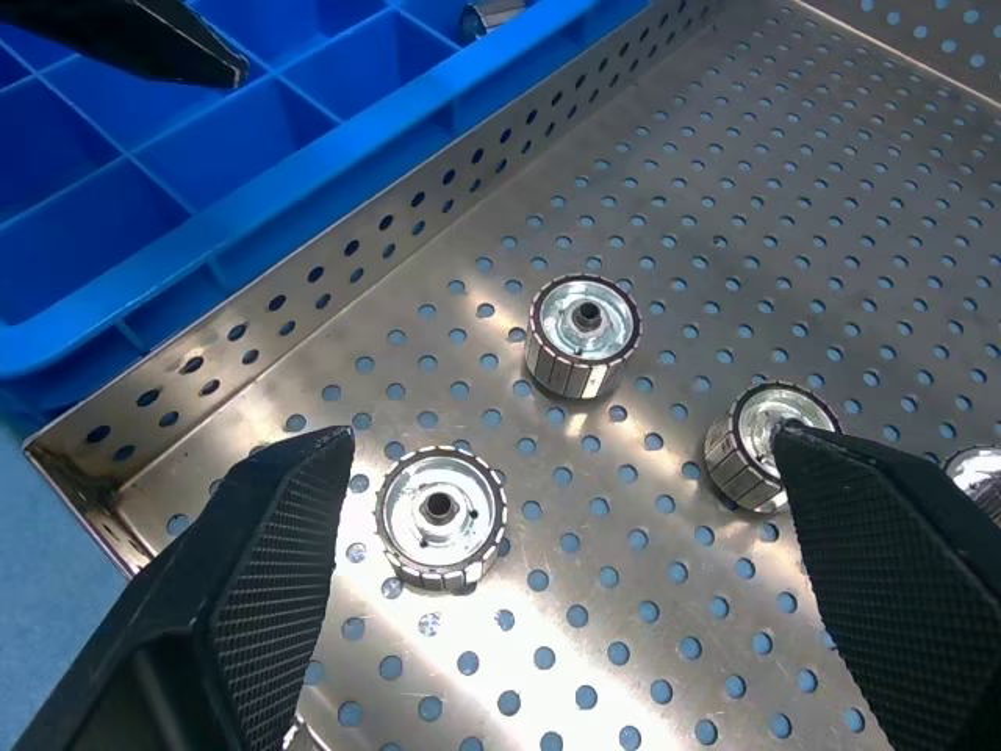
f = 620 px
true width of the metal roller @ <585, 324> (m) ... 0.037
